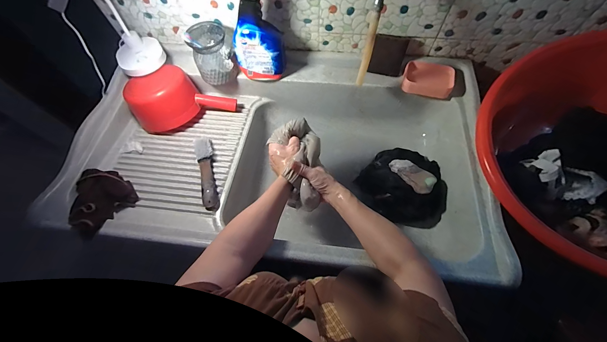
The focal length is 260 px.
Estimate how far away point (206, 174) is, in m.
0.622
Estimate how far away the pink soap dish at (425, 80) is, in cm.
67.6
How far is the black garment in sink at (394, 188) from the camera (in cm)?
69.7
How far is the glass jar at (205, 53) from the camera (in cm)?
69.2
